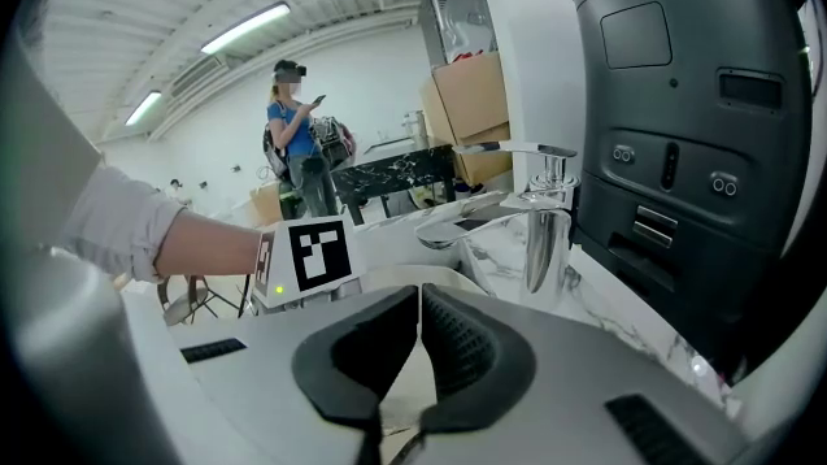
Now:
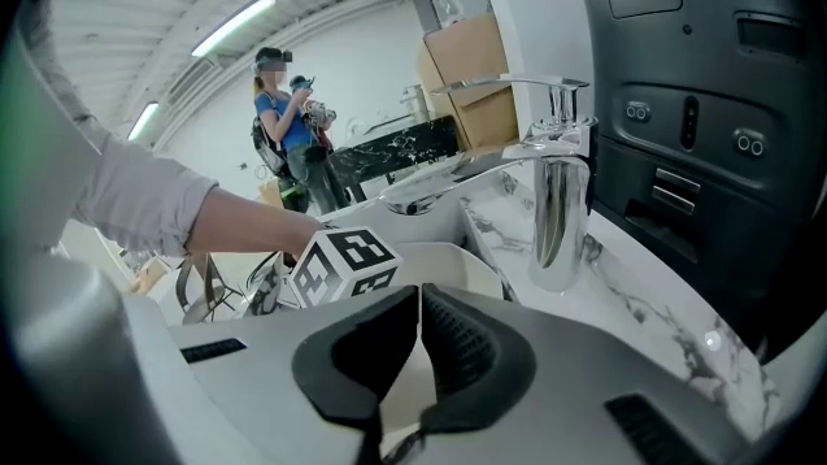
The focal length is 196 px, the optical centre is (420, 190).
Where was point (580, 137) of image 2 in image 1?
[566, 195]
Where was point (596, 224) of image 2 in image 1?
[577, 258]
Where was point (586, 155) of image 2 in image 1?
[569, 208]
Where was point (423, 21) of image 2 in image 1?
[429, 47]
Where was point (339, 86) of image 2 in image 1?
[345, 103]
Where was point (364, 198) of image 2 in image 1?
[361, 220]
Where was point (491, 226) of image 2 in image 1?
[486, 254]
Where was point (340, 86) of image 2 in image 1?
[346, 103]
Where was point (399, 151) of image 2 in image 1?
[398, 174]
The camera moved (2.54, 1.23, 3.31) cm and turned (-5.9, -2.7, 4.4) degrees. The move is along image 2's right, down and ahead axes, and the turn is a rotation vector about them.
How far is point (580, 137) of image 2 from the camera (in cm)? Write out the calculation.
Same point in image 1: (566, 195)
Lens distortion: too large to triangulate
Depth by eye ≈ 9.6 cm
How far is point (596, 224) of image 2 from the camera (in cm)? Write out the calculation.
Same point in image 1: (577, 258)
Lens distortion: too large to triangulate
Depth by eye ≈ 15.4 cm
